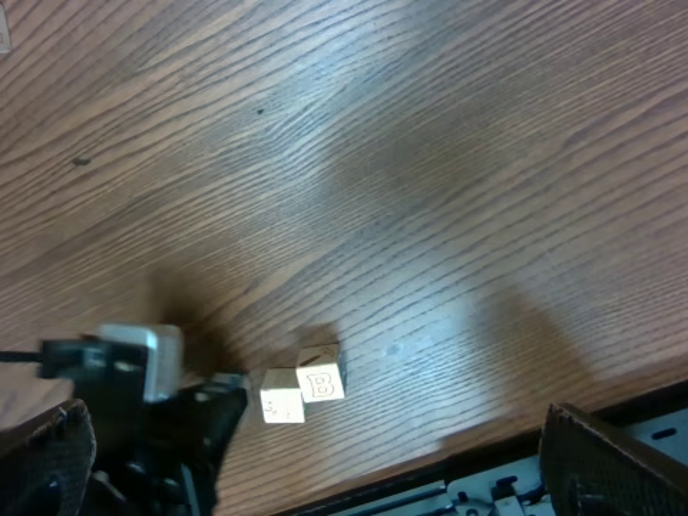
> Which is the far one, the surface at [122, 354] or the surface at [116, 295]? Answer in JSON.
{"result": "surface at [116, 295]"}
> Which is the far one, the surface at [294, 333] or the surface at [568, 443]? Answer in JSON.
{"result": "surface at [294, 333]"}
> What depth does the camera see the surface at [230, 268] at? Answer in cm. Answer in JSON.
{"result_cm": 33.9}
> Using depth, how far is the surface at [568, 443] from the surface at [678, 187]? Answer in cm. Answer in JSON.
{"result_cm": 28.5}
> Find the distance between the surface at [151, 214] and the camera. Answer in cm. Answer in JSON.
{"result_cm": 32.8}
